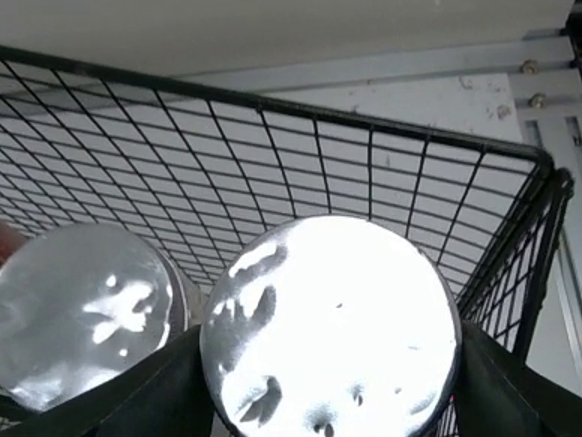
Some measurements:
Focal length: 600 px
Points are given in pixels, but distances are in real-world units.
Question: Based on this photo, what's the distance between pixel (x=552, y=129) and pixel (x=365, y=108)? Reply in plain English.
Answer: Around 137 mm.

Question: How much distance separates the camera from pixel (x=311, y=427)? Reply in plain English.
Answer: It's about 118 mm away.

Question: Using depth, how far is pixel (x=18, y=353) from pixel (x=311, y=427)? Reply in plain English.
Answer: roughly 97 mm

